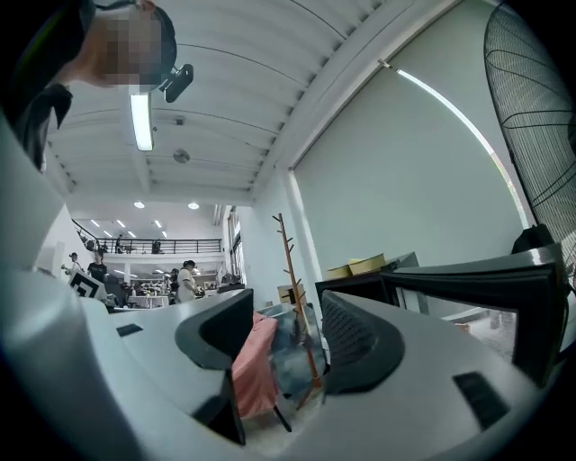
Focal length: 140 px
Need depth of the spot at pixel (212,174) from the camera.
203 cm
Need depth of the spot at pixel (243,166) from the camera.
207 cm
Need depth of the spot at pixel (382,175) from the camera.
89 cm
Need depth of the spot at pixel (365,200) from the camera.
102 cm
Need depth of the spot at pixel (308,304) from the camera.
121 cm
